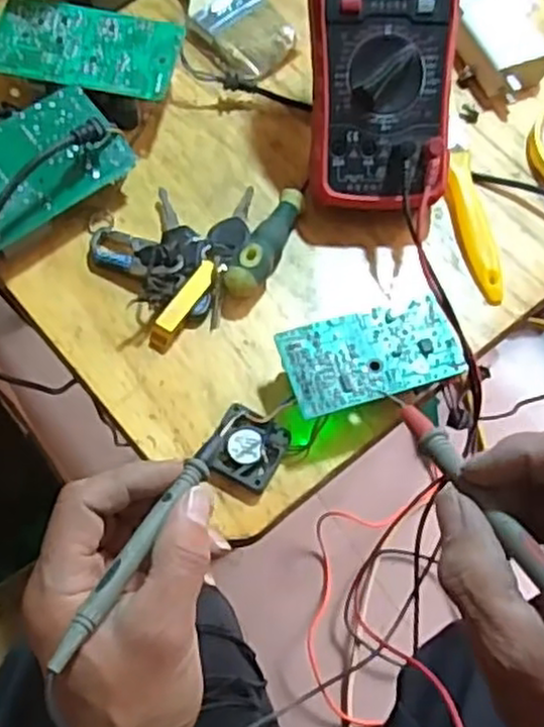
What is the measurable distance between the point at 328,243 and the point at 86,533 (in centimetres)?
26.2

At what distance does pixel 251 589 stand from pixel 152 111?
602mm

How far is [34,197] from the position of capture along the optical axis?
0.460m

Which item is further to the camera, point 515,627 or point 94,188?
point 94,188

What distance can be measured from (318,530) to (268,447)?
536mm

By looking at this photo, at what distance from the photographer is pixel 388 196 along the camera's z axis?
475mm

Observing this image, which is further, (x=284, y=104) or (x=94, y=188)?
(x=284, y=104)

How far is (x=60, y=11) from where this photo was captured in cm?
51.9

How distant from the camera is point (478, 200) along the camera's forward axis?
0.500m

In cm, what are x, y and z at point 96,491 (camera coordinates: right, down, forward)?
(-7.6, 5.5, 31.7)

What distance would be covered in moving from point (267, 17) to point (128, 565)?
0.419 metres

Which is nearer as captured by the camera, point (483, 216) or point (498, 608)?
point (498, 608)

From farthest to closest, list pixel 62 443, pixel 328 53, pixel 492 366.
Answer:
pixel 492 366 → pixel 62 443 → pixel 328 53

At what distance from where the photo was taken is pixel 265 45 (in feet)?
1.778

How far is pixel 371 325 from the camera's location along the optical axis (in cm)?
43.0

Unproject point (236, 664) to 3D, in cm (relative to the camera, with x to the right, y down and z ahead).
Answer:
(-1.9, 16.0, 38.5)

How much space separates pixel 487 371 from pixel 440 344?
25.27 inches

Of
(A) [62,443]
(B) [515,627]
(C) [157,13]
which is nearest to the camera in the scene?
(B) [515,627]

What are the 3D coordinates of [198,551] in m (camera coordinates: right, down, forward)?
(-0.032, 0.081, 0.313)

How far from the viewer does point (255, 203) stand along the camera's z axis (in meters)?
0.502

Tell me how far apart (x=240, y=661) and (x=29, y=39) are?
1.368 feet

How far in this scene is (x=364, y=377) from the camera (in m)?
0.416

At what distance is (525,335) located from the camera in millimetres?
1083
